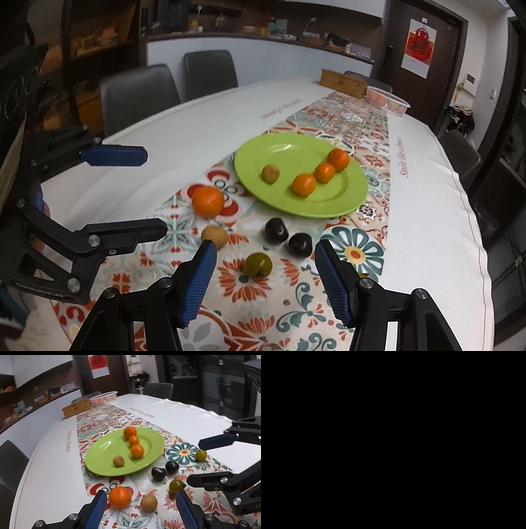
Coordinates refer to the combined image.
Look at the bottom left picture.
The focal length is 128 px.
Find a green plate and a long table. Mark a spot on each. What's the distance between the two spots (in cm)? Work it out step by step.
Green plate: pixel (110, 451), depth ~ 35.7 cm
Long table: pixel (45, 475), depth ~ 33.1 cm
Gap across the image ~ 23.9 cm
Depth gap = 35.7 - 33.1 = 2.6 cm
Distance = sqrt(gap across the image**2 + depth gap**2) = sqrt(23.9**2 + 2.6**2) = 24.0 cm
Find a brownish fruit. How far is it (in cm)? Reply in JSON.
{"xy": [118, 461], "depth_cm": 28.3}
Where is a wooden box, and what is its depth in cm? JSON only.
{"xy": [76, 409], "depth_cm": 94.1}
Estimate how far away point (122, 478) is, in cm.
27.2
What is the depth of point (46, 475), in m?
0.331
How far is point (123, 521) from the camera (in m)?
0.193
